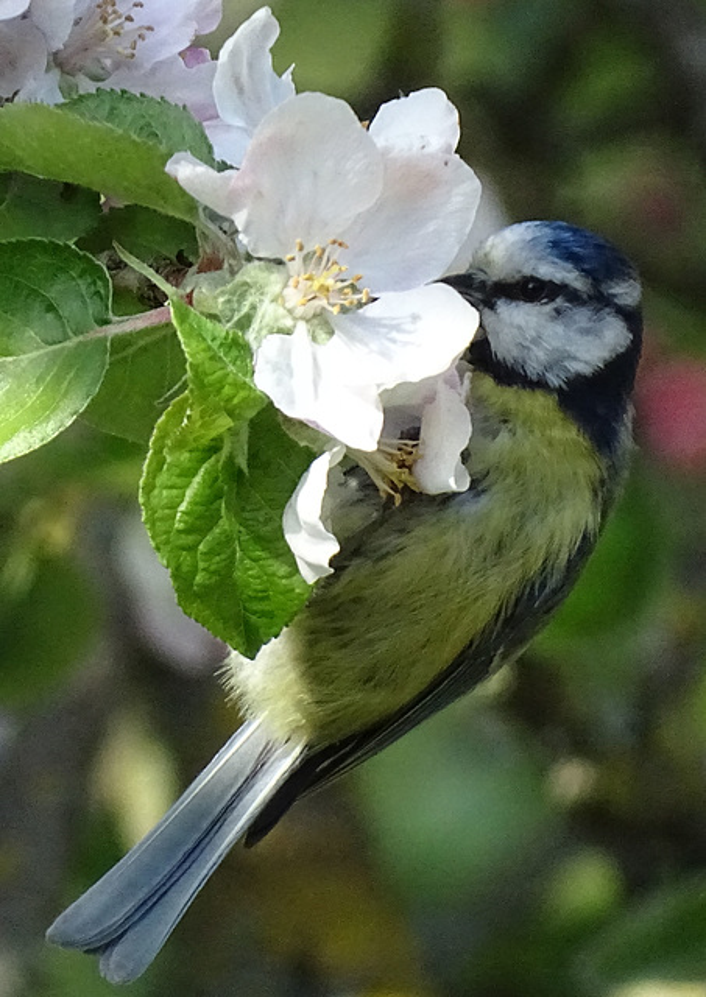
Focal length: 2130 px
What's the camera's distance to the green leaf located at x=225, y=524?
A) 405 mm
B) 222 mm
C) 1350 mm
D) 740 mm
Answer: B)
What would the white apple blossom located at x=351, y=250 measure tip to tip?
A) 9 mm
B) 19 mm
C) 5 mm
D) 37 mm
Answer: D)
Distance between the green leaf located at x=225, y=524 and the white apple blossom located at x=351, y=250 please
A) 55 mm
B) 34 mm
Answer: B)
